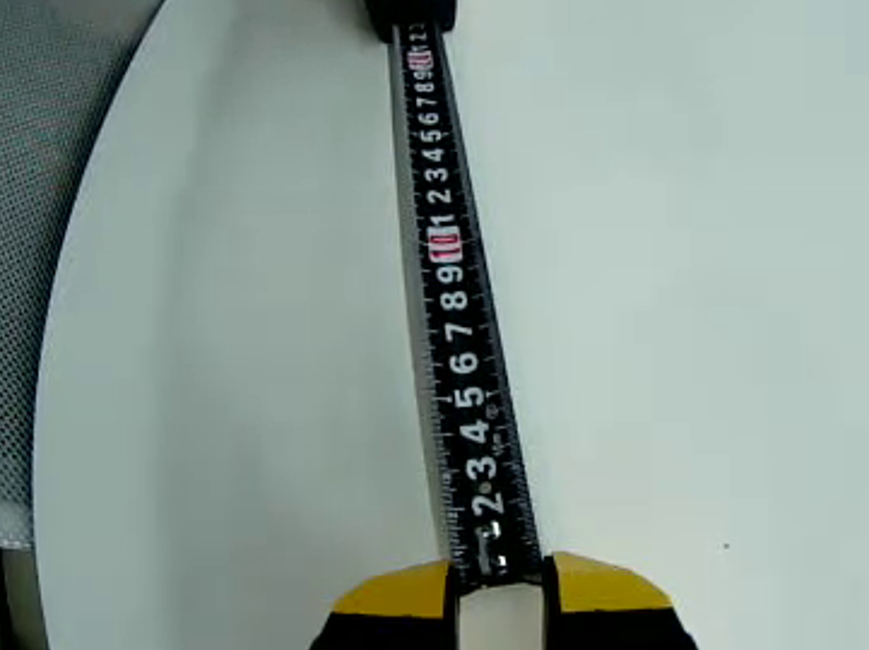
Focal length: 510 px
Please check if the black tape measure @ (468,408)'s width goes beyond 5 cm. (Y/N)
N
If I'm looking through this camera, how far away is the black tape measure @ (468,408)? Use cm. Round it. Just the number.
13
